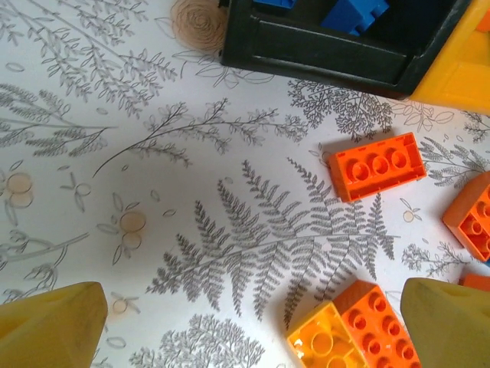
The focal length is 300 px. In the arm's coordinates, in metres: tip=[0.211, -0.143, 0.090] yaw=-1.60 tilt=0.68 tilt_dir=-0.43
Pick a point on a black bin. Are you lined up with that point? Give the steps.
Black bin: at (321, 50)
Going straight down, the gripper lands at: (211, 268)
Gap right in the image ≈ 0.054 m
Gap up in the image ≈ 0.116 m
Image right, in the arm's axes = (cos(yaw), sin(yaw)) = (cos(-1.60), sin(-1.60)) = (-0.029, -1.000)
Image up, in the arm's axes = (-sin(yaw), cos(yaw)) = (1.000, -0.029)
Move = gap right × image right + gap up × image up = 0.054 × (-0.029, -1.000) + 0.116 × (1.000, -0.029) = (0.114, -0.057) m
New position = tip + move = (0.211, -0.143) + (0.114, -0.057) = (0.325, -0.200) m
Length of the move = √(0.114² + (-0.057)²) = 0.127 m
Lined up (within 0.02 m)? 0.127 ≥ 0.02, so no
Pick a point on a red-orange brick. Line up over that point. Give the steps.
Red-orange brick: at (375, 165)
Going straight down, the gripper lands at: (211, 268)
Gap right in the image ≈ 0.107 m
Gap up in the image ≈ 0.061 m
Image right, in the arm's axes = (cos(yaw), sin(yaw)) = (cos(-1.60), sin(-1.60)) = (-0.029, -1.000)
Image up, in the arm's axes = (-sin(yaw), cos(yaw)) = (1.000, -0.029)
Move = gap right × image right + gap up × image up = 0.107 × (-0.029, -1.000) + 0.061 × (1.000, -0.029) = (0.058, -0.109) m
New position = tip + move = (0.211, -0.143) + (0.058, -0.109) = (0.269, -0.252) m
Length of the move = √(0.058² + (-0.109)²) = 0.123 m
Lined up already (within 0.02 m)? 0.123 ≥ 0.02, so no
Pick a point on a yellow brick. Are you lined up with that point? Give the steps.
Yellow brick: at (329, 341)
Going straight down, the gripper lands at: (211, 268)
Gap right in the image ≈ 0.060 m
Gap up in the image ≈ -0.039 m
Image right, in the arm's axes = (cos(yaw), sin(yaw)) = (cos(-1.60), sin(-1.60)) = (-0.029, -1.000)
Image up, in the arm's axes = (-sin(yaw), cos(yaw)) = (1.000, -0.029)
Move = gap right × image right + gap up × image up = 0.060 × (-0.029, -1.000) + (-0.039) × (1.000, -0.029) = (-0.041, -0.059) m
New position = tip + move = (0.211, -0.143) + (-0.041, -0.059) = (0.170, -0.202) m
Length of the move = √((-0.041)² + (-0.059)²) = 0.072 m
Lined up (within 0.02 m)? 0.072 ≥ 0.02, so no
